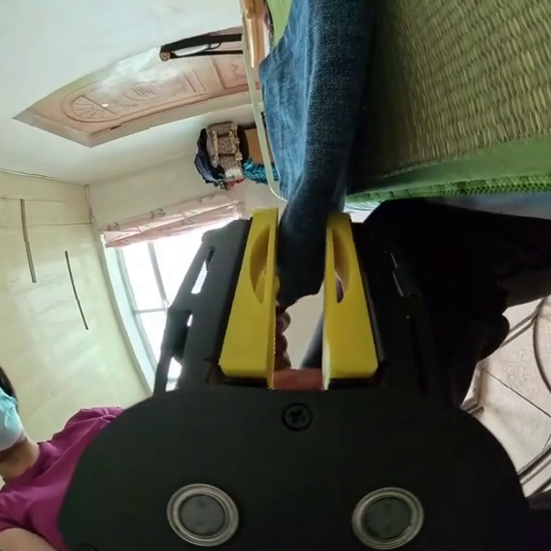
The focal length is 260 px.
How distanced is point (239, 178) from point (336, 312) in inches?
121.48

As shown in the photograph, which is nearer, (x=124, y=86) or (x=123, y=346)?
(x=124, y=86)

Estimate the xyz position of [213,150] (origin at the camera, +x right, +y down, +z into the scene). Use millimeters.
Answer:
(-659, -1225, 2353)

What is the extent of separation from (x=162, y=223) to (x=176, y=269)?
777 mm

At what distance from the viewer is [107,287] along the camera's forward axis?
373.4 centimetres

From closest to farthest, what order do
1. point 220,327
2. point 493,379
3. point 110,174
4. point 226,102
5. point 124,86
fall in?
point 220,327 → point 493,379 → point 124,86 → point 226,102 → point 110,174

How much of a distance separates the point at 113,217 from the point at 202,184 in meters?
1.485

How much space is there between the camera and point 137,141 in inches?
93.23

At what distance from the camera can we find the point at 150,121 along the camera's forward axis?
6.820 feet

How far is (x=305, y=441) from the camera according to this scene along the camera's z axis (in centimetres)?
4.8

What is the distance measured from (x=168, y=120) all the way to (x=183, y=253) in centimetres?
207.9

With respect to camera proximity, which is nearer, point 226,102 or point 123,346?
point 226,102

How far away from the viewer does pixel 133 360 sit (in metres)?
4.119

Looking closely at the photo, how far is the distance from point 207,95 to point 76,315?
127.56 inches

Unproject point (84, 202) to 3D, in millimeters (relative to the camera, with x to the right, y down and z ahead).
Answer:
(-2929, -938, 3207)

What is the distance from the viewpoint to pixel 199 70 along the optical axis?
1489 millimetres

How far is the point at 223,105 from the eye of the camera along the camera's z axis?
6.776ft

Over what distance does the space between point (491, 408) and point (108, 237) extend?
14.816 ft

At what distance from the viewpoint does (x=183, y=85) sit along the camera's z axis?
1.651 m

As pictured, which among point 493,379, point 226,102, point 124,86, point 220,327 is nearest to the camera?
point 220,327

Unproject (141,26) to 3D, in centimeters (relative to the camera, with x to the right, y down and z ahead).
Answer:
(-74.8, -120.5, 80.7)

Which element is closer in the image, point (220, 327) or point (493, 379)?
point (220, 327)

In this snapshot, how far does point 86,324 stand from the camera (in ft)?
10.385
